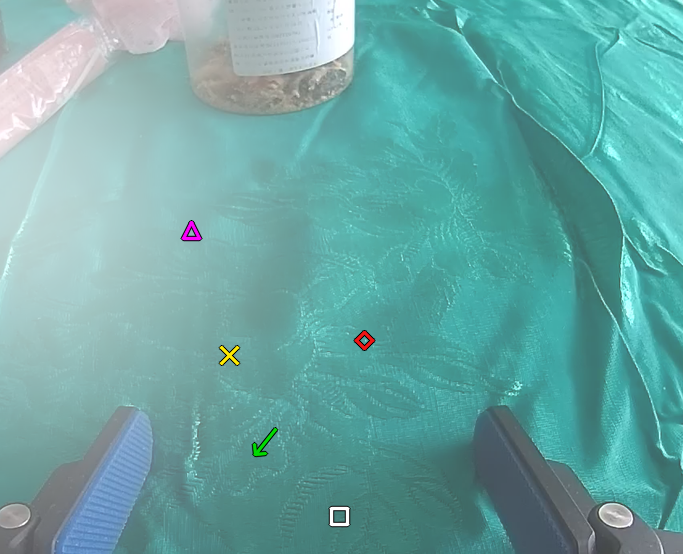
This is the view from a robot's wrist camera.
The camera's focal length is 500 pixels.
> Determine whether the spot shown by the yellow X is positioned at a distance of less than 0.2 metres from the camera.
yes
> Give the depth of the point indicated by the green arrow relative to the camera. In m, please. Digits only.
0.115
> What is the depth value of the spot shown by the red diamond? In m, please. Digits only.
0.138
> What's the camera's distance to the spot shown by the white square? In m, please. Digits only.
0.106
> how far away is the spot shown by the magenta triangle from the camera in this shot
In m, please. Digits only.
0.165
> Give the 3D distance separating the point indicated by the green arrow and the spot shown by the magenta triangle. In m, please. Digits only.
0.084
